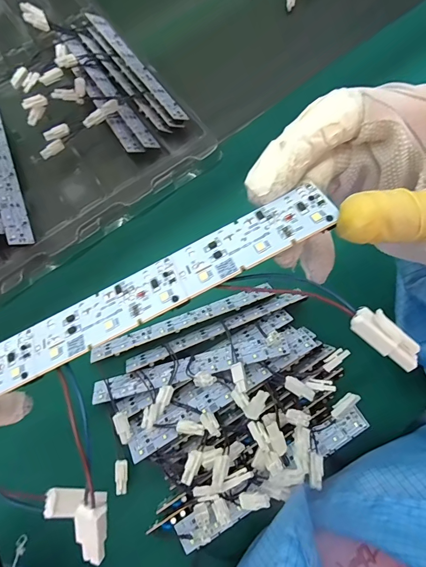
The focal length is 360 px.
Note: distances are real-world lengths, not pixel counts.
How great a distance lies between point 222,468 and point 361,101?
0.258 meters

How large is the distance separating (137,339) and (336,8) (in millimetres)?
507

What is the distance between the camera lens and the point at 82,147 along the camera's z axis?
0.410 meters

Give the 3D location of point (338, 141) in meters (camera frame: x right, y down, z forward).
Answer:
(0.049, -0.056, 0.141)

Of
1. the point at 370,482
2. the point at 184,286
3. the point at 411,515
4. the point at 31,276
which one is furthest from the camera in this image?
the point at 31,276

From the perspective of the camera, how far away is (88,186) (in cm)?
41.3

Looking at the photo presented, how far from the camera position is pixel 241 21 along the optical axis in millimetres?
487

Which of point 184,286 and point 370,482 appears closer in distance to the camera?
point 184,286

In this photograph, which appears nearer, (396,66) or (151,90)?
(151,90)

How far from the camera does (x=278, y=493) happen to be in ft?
0.903

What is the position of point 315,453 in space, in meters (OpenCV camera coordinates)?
(0.080, 0.132, 0.280)

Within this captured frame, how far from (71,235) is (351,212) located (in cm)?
31.7

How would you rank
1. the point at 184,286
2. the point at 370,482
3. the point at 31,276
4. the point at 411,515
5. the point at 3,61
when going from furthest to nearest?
1. the point at 3,61
2. the point at 31,276
3. the point at 370,482
4. the point at 411,515
5. the point at 184,286

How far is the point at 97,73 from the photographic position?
42.8 centimetres

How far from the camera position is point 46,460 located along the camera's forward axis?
355mm

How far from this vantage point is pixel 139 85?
421 mm

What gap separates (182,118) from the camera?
0.410 metres

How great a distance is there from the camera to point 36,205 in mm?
405

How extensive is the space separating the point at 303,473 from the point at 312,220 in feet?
0.701

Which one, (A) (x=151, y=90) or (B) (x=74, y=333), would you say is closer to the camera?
(B) (x=74, y=333)

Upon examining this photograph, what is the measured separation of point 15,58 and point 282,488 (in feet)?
1.849

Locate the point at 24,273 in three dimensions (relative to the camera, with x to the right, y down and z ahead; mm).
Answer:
(-196, -10, 374)

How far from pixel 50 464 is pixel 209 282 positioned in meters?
0.329
